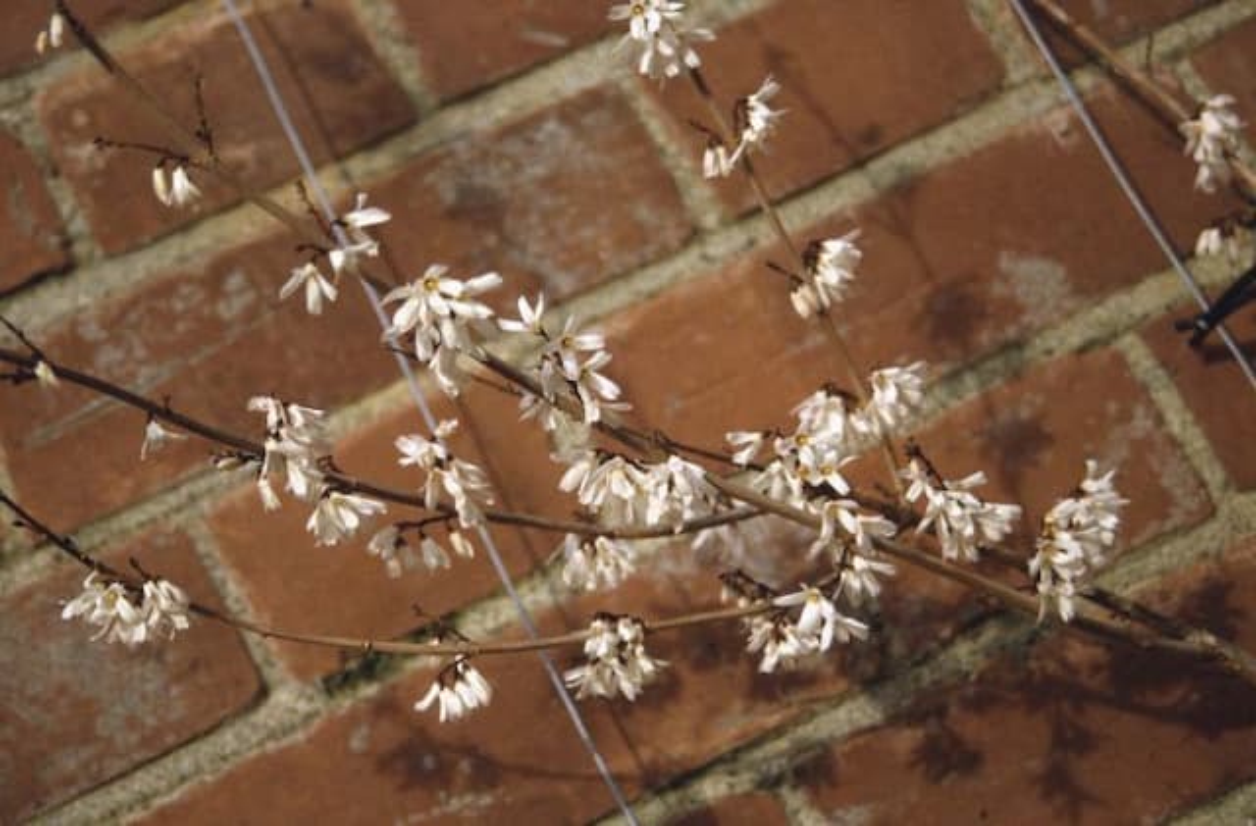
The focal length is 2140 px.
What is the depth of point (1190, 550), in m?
0.714
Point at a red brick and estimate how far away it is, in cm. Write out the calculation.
Location: (915, 279)
Endpoints: (627, 391), (1186, 167)
Size in pixels = sqrt((1186 - 627)^2 + (391 - 167)^2) = 602 px
Actual size: about 20.4 cm
Depth = focal length * actual size / size in pixels = 2140 * 20.4 / 602 = 72.5 cm
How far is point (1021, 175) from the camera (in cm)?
72.9
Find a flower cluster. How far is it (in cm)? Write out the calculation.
Location: (831, 436)
Endpoints: (754, 481), (923, 379)
Size in pixels = sqrt((923 - 754)^2 + (481 - 379)^2) = 197 px
Actual size: about 6.0 cm
Depth = focal length * actual size / size in pixels = 2140 * 6.0 / 197 = 65.2 cm
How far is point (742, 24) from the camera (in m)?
0.734
